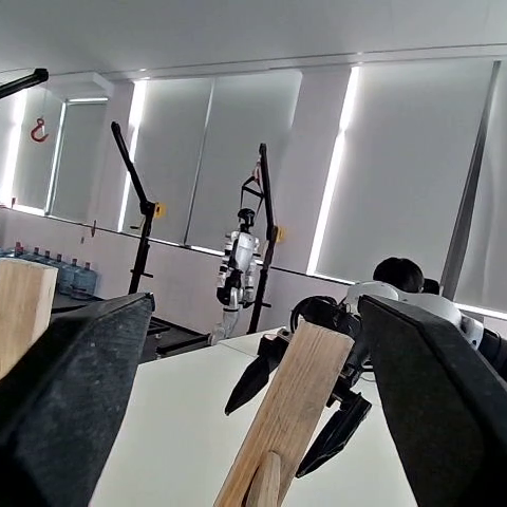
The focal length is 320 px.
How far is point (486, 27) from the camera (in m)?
1.749
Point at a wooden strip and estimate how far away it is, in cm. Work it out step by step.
Pixel: (289, 411)
Opposite edges: (259, 410), (311, 435)
Apparent size = √((311 - 259)² + (435 - 410)²) = 58 px
True size ≈ 3.1 cm
Distance = focal length · true size / apparent size = 320 · 3.1 / 58 = 17.1 cm
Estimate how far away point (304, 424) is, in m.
0.173
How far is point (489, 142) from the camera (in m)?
1.990
